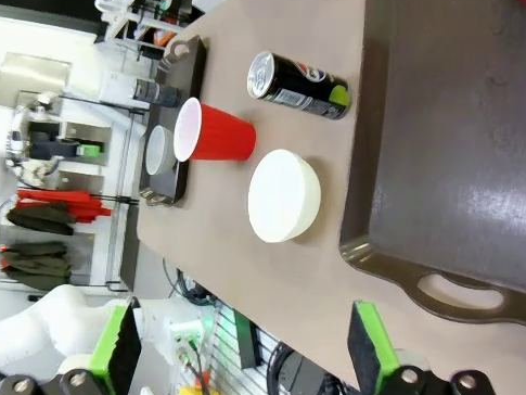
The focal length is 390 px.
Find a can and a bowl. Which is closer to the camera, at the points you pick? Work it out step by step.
Can: pixel (297, 84), depth ≈ 40.0 cm
Bowl: pixel (285, 195), depth ≈ 45.9 cm
Comparison: 40.0 < 45.9
Closer to the camera: can
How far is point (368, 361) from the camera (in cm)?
10.8
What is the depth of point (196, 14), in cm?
288.1
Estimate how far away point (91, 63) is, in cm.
368.0
